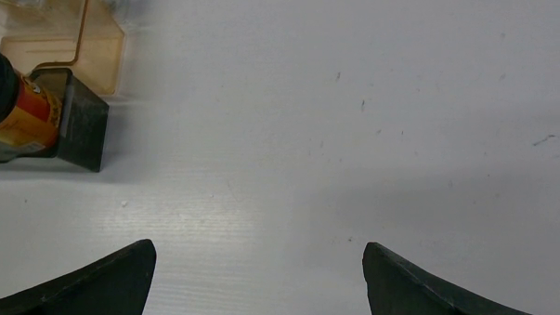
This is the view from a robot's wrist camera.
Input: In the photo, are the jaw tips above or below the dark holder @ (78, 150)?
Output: below
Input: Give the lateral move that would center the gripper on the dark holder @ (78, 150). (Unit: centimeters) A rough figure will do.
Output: 17 to the left
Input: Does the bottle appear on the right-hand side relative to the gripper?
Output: no
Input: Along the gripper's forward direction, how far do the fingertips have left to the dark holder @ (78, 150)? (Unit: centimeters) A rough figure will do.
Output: 16
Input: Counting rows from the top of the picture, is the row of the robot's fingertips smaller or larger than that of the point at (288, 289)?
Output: smaller
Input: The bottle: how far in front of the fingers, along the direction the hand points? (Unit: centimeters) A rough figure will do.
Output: 14
